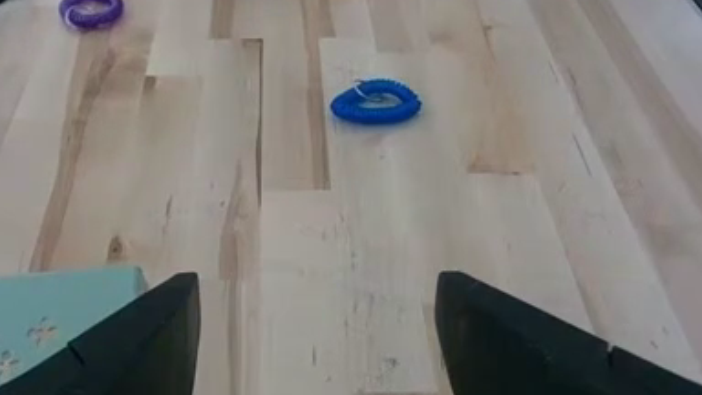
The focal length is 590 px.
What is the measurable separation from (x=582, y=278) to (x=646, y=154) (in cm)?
11.8

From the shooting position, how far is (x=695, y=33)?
1.666 feet

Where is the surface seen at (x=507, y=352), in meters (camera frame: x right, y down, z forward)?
(0.021, 0.021, 0.086)

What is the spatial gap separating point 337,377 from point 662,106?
31.0 cm

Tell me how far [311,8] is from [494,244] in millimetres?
257

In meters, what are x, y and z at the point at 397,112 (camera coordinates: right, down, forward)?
(0.030, -0.058, 0.411)

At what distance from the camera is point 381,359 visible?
0.30 metres

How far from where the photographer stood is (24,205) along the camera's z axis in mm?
340

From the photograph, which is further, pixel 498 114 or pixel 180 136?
pixel 498 114

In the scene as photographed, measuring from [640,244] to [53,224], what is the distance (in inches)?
13.57

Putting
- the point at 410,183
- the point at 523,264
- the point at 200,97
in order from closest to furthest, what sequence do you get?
the point at 523,264, the point at 410,183, the point at 200,97

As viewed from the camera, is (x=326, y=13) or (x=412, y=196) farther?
(x=326, y=13)

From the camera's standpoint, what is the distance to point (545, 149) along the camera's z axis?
410 millimetres

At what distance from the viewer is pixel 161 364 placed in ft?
0.25

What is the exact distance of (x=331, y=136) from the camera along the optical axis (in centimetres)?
40.1

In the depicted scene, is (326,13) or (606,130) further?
(326,13)

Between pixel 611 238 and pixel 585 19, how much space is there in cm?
22.6

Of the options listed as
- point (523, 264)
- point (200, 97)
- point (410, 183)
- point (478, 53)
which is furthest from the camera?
point (478, 53)

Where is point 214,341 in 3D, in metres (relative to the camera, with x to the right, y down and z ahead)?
(-0.071, 0.074, 0.301)

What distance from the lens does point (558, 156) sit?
1.336ft

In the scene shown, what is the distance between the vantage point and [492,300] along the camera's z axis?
95 mm

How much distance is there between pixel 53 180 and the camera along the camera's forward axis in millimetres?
355

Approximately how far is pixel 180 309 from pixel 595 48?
47.3cm
